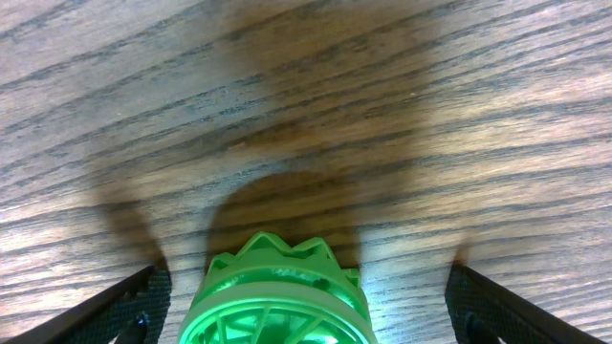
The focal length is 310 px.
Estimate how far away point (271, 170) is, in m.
0.081
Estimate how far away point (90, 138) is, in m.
0.077
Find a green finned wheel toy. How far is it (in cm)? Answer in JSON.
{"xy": [279, 296], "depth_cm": 6.8}
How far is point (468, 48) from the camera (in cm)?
6.8
